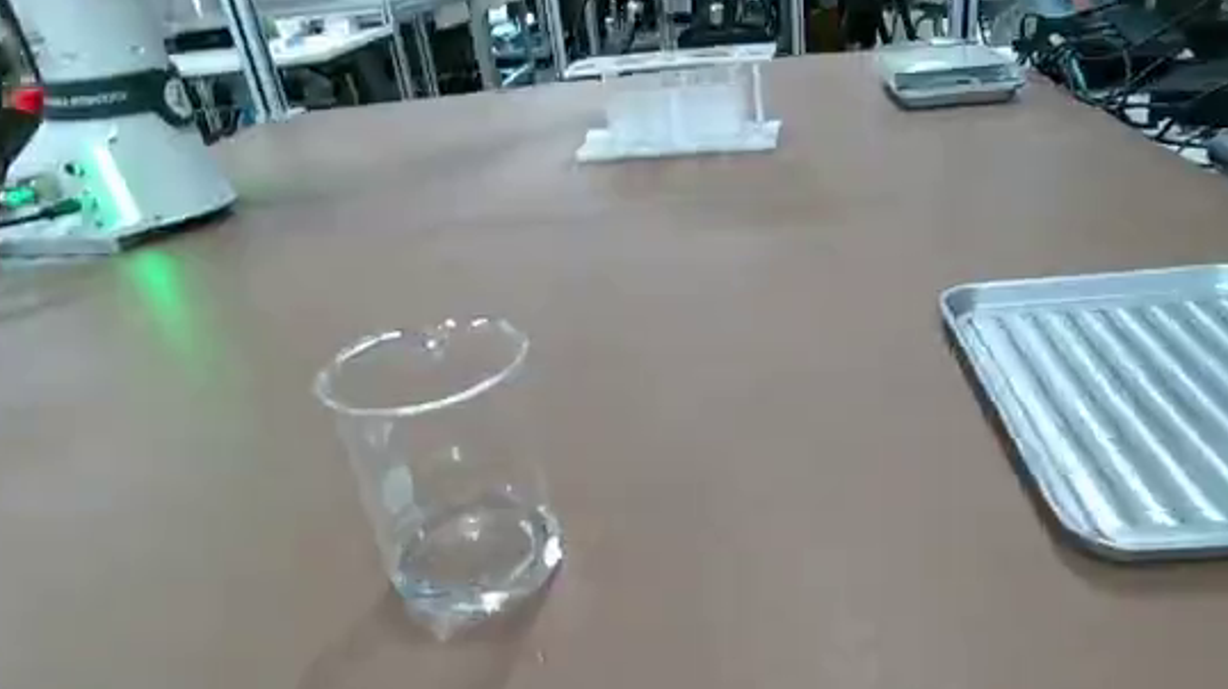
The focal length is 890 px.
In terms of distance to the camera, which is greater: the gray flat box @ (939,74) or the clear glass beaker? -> The gray flat box
